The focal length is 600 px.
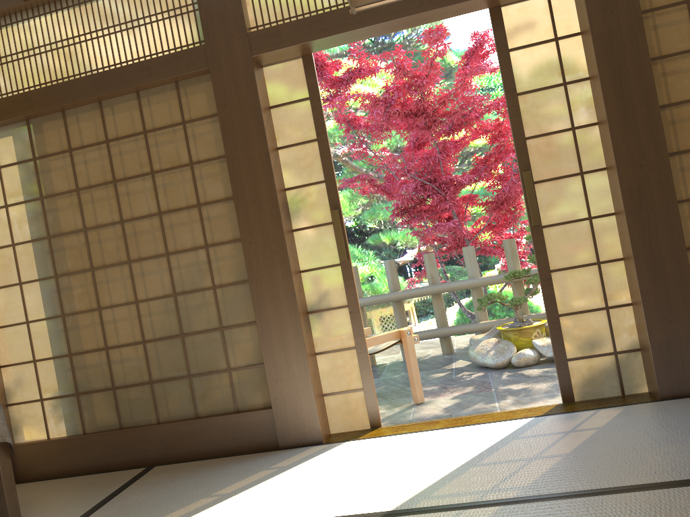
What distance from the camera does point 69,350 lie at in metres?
3.73

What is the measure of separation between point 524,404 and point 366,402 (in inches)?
40.6

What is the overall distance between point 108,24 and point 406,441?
3004 millimetres

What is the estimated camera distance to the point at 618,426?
2.76 m

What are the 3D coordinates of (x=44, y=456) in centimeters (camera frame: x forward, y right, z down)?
(374, -188, 124)

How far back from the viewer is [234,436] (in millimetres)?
3508

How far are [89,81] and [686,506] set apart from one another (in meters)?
3.61

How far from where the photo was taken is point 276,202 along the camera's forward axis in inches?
133

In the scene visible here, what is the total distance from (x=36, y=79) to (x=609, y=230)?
3539mm

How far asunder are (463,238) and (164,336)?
147 inches

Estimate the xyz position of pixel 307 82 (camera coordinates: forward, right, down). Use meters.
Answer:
(3.52, -0.22, -1.04)

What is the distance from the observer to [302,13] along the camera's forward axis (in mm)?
3415

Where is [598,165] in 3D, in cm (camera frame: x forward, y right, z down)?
(326, 138, -51)

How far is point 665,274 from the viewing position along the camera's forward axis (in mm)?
3020

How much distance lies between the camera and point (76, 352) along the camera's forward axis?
3.73 metres

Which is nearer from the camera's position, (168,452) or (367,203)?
(168,452)

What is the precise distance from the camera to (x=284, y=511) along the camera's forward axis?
2490 mm

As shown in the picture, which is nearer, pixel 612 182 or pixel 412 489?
pixel 412 489

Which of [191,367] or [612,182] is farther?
[191,367]

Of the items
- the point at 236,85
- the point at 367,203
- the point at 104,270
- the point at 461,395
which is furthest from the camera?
the point at 367,203

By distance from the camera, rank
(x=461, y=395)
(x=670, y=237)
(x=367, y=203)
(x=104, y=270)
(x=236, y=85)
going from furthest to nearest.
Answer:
(x=367, y=203), (x=461, y=395), (x=104, y=270), (x=236, y=85), (x=670, y=237)

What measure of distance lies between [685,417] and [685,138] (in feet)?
4.61

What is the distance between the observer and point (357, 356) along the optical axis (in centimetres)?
351
